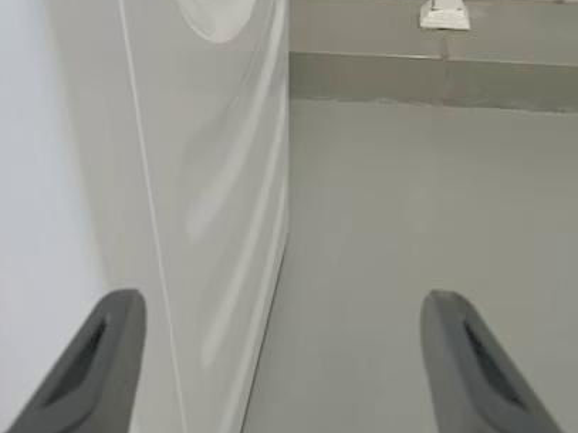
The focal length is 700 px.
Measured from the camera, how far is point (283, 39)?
0.657 meters

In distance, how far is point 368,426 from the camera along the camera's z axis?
0.581m

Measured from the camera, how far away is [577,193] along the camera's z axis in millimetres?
871

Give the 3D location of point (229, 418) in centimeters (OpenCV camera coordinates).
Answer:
(-4.4, 14.7, 49.8)

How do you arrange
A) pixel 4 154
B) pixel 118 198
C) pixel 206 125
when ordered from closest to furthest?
pixel 4 154 → pixel 118 198 → pixel 206 125

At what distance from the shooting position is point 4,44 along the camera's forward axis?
0.194 meters

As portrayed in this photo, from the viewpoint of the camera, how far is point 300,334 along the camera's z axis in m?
0.665

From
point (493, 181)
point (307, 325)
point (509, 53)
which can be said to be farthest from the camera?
point (509, 53)

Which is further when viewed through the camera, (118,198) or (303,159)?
(303,159)

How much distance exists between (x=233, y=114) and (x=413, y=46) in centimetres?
67.4

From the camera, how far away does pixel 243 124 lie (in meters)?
0.475

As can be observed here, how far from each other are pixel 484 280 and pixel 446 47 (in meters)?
0.440

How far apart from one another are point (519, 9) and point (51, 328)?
1103 mm

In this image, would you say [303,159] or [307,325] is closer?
[307,325]

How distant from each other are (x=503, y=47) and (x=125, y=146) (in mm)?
912

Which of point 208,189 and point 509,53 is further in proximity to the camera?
point 509,53

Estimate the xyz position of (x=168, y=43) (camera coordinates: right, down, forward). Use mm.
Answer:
(-51, -73, 296)

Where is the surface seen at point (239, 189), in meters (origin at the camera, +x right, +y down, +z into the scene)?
(-0.035, -0.018, 0.480)

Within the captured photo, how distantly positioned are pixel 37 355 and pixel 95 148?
0.096m

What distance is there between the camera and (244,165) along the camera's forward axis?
19.55 inches

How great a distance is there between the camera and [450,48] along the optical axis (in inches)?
41.18

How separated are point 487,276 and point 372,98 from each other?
407mm

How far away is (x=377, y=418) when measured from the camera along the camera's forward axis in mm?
589
